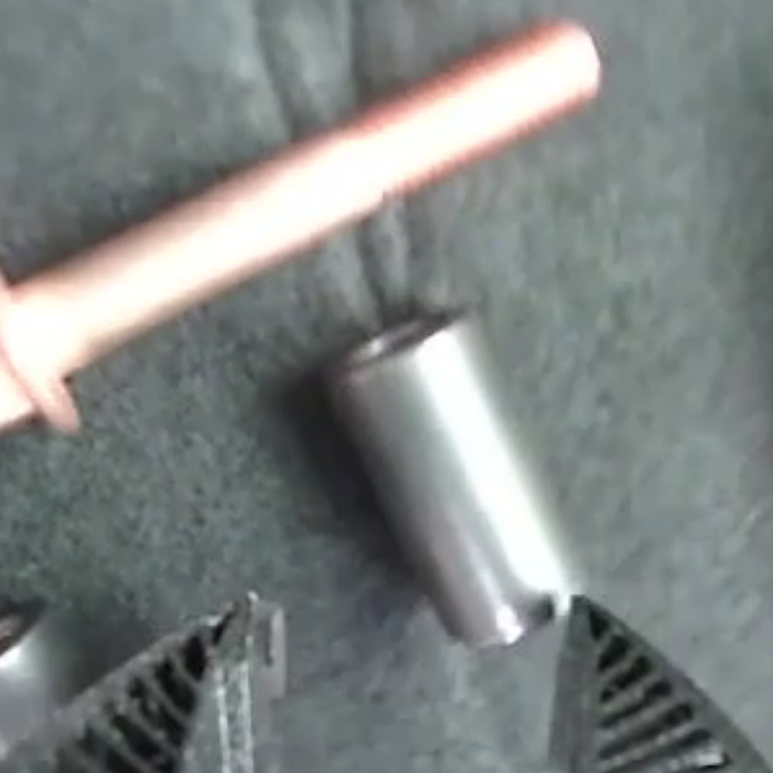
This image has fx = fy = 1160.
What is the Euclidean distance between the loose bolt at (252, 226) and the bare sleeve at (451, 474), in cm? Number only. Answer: 3.2
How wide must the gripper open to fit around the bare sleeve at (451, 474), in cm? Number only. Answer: 1.7
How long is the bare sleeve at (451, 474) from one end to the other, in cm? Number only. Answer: 3.5
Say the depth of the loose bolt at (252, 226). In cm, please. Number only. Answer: 11.4
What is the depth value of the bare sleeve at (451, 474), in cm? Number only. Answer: 12.2
